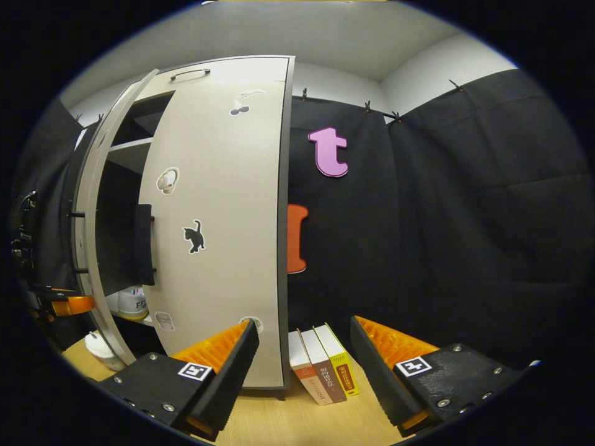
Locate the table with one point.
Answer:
[299,424]

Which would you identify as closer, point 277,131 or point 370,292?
point 277,131

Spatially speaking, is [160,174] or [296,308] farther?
[296,308]

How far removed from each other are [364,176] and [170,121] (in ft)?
2.527

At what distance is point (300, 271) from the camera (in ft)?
2.353

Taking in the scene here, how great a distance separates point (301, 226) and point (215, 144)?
50.4 centimetres

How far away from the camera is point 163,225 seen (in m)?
0.257

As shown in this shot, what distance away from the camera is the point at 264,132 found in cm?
31.2

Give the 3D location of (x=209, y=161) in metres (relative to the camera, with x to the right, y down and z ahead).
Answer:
(-0.142, -0.113, 0.284)

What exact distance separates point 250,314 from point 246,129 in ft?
1.168

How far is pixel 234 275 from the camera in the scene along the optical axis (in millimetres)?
282

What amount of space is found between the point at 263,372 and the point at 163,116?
0.601m

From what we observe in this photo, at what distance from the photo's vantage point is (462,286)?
0.527 m

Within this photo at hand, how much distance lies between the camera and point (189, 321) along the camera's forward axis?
10.16 inches

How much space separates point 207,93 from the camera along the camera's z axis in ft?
0.963

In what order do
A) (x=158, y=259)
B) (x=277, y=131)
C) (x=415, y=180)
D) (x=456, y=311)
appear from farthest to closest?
1. (x=415, y=180)
2. (x=456, y=311)
3. (x=277, y=131)
4. (x=158, y=259)

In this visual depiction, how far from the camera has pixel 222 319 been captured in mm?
272

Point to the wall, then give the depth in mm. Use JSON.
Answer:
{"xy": [460, 216], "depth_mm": 587}

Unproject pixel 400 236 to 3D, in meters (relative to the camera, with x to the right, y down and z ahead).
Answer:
(0.477, 0.071, 0.823)
